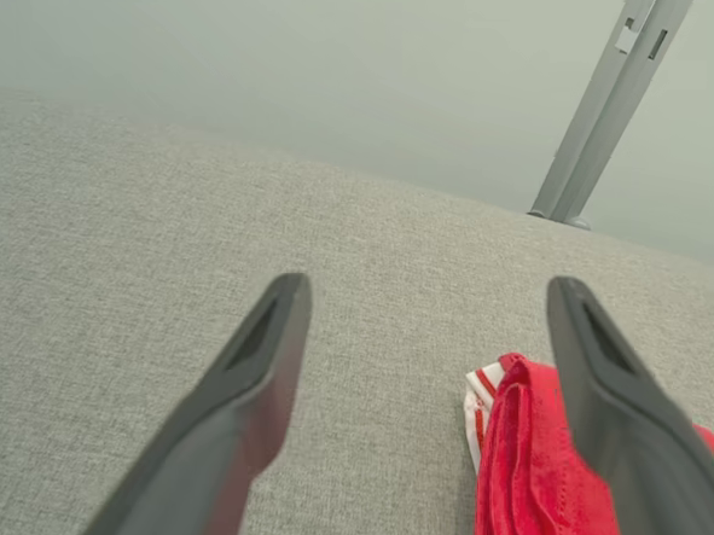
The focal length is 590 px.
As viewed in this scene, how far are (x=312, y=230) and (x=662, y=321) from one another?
235mm

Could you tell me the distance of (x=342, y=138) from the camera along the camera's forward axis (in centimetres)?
74.7

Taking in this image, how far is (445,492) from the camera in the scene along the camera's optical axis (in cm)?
23.2

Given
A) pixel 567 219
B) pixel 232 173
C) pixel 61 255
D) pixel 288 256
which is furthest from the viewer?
pixel 567 219

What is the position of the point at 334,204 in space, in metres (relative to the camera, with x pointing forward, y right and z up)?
(0.399, -0.015, 0.043)

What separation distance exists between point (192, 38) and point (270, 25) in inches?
3.64

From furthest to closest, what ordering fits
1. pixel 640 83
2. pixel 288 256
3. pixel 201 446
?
1. pixel 640 83
2. pixel 288 256
3. pixel 201 446

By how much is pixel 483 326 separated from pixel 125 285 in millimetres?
184

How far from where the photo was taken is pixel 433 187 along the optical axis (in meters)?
0.77

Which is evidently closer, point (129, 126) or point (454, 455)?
point (454, 455)

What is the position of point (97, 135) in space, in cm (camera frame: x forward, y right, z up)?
(40.9, -17.5, 9.0)

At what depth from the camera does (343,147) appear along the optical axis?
2.467ft

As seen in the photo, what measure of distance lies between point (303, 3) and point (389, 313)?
0.48 meters

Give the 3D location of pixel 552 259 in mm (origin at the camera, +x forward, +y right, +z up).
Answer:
(408, 140, 6)

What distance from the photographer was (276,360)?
0.08 meters

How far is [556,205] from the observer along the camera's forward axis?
782 millimetres

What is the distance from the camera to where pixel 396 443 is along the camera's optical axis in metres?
0.25

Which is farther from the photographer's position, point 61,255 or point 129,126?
point 129,126

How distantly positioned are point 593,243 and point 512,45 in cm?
32.3

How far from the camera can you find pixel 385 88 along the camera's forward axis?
70.7cm

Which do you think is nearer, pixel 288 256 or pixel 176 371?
pixel 176 371

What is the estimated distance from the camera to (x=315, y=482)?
224 millimetres

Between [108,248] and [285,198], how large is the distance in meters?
0.12
